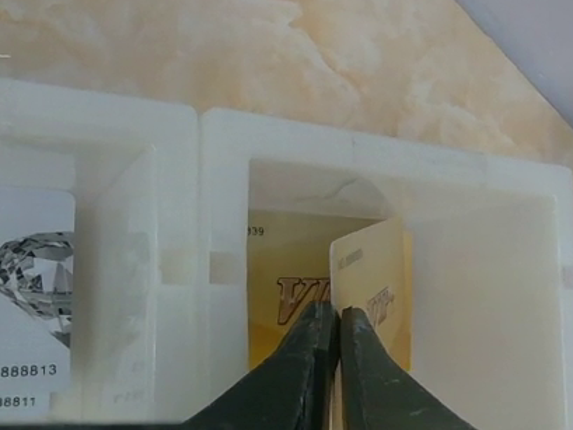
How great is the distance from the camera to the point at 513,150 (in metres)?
0.29

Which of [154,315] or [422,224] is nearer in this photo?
[154,315]

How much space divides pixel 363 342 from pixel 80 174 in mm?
80

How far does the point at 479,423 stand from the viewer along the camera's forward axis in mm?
198

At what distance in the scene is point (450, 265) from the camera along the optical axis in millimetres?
214

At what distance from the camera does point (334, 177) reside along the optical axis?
15.2cm

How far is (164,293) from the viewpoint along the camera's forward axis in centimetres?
12.5

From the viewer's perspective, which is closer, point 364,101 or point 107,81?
point 107,81

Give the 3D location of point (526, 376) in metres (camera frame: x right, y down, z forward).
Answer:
(0.075, 0.050, 0.182)

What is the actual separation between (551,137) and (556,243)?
0.14 meters

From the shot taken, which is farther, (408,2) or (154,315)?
(408,2)

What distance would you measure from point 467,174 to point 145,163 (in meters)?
0.09

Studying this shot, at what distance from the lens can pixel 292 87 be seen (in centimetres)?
23.6

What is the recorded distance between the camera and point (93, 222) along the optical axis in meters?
0.17

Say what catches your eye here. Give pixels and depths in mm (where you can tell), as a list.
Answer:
- gold card (275, 259): 201 mm
- yellow-orange card (376, 276)
- white tray (387, 150): 152 mm

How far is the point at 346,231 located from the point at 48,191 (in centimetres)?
9.8

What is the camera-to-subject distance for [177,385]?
0.12 meters

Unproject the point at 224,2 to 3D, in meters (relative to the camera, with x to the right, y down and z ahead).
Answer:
(-0.022, -0.078, 0.229)
